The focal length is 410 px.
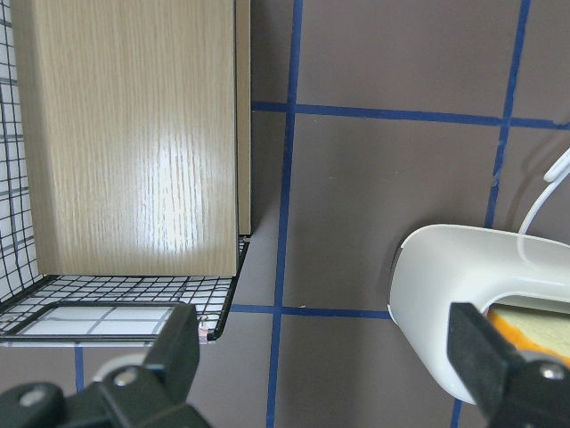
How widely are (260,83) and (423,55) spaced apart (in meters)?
0.181

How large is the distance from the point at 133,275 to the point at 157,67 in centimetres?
18.4

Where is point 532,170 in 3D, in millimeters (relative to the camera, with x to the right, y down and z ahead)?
(280, -51, 471)

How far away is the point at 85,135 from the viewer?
34.7cm

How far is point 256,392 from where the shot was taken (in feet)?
1.680

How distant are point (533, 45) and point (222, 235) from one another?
0.393 meters

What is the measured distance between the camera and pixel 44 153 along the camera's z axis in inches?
13.76

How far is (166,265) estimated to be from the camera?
38.3 cm

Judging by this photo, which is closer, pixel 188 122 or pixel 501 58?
pixel 188 122

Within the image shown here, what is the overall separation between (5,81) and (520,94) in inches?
20.00

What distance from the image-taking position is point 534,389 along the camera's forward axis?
9.6 centimetres

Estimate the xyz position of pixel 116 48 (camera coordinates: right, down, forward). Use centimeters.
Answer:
(-13.9, -13.6, 33.6)

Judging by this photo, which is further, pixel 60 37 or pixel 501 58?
pixel 501 58

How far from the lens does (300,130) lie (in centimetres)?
46.1

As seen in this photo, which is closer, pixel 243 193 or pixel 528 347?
pixel 528 347

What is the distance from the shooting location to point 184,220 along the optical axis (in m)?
0.378

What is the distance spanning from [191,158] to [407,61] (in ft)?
0.858

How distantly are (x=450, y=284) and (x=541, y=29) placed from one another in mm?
313

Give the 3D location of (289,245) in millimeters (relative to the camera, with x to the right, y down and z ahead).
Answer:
(2, 35, 481)

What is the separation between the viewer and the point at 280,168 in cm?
46.7

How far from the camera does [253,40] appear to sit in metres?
0.445
